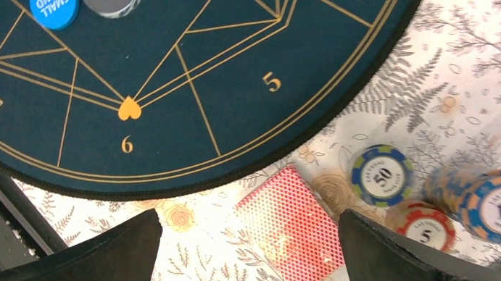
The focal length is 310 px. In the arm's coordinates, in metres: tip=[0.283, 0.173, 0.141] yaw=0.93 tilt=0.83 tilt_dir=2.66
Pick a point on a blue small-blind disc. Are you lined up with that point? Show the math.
Blue small-blind disc: at (51, 18)
Going straight down, the gripper lands at: (273, 190)
Error right in the picture ≈ -0.212 m
Error up in the picture ≈ 0.162 m
Picture right, in the arm's axes = (cos(yaw), sin(yaw)) = (cos(0.93), sin(0.93)) = (0.598, 0.802)
Picture up, in the arm's axes = (-sin(yaw), cos(yaw)) = (-0.802, 0.598)
Move = error right × picture right + error up × picture up = -0.212 × (0.598, 0.802) + 0.162 × (-0.802, 0.598) = (-0.257, -0.073) m
New position = tip + move = (0.283, 0.173) + (-0.257, -0.073) = (0.026, 0.100) m
Length of the move = √((-0.257)² + (-0.073)²) = 0.267 m
Lined up (within 0.02 m)? 0.267 ≥ 0.02, so no
